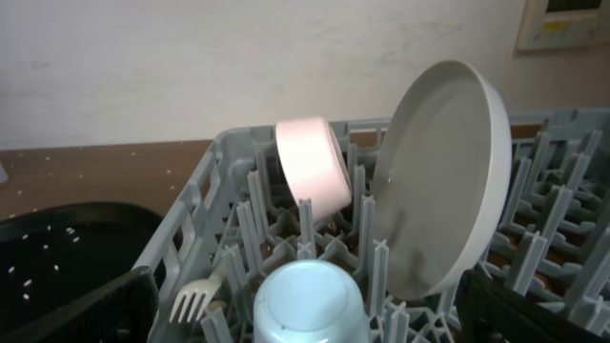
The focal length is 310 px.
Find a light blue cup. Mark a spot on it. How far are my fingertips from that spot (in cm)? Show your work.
Where the fingertips would meet: pixel (301, 284), depth ≈ 9.5 cm
Light blue cup: pixel (308, 303), depth ≈ 16.0 cm
Ahead = object depth − fingertip depth = 16.0 − 9.5 = 6.5 cm
Right of the fingertips ≈ 0.3 cm
Down from the fingertips ≈ 3.4 cm
Total distance = √(ahead² + right² + down²) = √(6.5² + 0.3² + 3.4²) = 7.3 cm
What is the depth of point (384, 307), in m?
0.247
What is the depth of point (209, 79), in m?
0.588
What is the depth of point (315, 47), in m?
0.552
